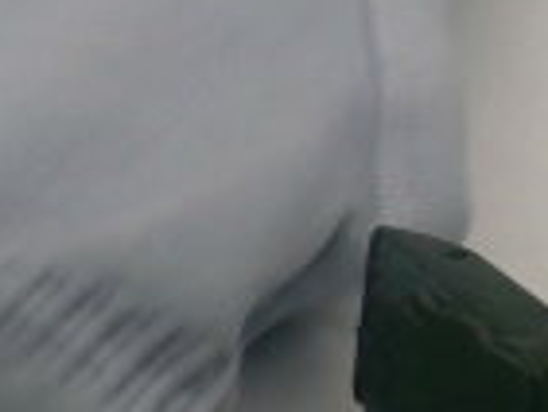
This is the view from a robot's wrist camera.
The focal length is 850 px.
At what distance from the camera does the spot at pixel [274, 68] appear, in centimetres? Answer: 16.0 centimetres.
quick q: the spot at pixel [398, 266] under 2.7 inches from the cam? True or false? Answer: False.
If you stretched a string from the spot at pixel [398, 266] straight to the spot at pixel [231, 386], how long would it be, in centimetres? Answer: 3.2 centimetres.
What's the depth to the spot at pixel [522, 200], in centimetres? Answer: 17.3 centimetres.
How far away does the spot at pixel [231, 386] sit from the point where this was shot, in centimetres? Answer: 11.5 centimetres.
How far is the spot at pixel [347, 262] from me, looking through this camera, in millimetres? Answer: 134 millimetres.
